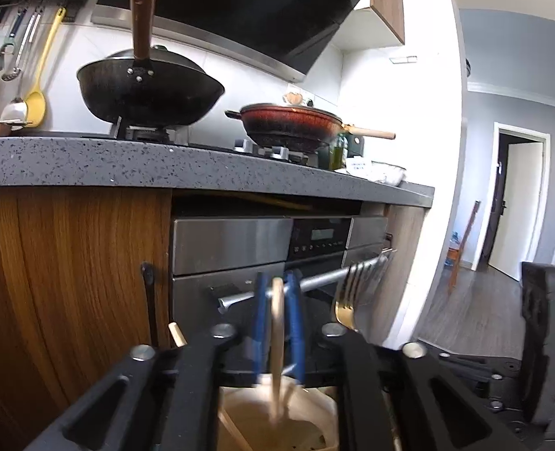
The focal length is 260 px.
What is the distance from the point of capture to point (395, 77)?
39.65 inches

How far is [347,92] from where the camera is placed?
122.2 cm

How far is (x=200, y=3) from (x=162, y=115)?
505mm

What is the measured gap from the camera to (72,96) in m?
0.51

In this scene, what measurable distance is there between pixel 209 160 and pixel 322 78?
3.815 ft

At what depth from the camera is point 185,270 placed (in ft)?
1.03

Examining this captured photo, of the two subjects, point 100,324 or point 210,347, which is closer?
point 210,347

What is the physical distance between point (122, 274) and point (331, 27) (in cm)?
111.2

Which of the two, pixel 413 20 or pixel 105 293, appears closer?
pixel 105 293

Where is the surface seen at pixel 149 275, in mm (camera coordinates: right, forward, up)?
(-145, 266, -58)

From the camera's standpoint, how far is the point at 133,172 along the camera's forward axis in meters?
0.22

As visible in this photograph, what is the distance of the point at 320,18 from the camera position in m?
0.77

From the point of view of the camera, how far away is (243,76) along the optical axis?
0.88 m

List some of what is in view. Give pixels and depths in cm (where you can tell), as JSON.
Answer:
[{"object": "doorway", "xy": [517, 204]}, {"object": "red pan", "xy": [291, 124], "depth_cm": 65.0}, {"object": "black wok", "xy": [147, 90], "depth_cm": 37.0}, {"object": "grey counter", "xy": [152, 166], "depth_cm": 22.7}, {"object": "wooden chopstick", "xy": [276, 346]}, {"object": "cream ceramic holder", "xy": [278, 443]}]

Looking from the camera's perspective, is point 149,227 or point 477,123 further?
point 477,123

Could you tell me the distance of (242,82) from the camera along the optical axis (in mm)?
885

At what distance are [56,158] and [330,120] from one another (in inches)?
26.17

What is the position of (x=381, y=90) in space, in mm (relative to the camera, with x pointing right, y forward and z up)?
(515, 1078, 664)
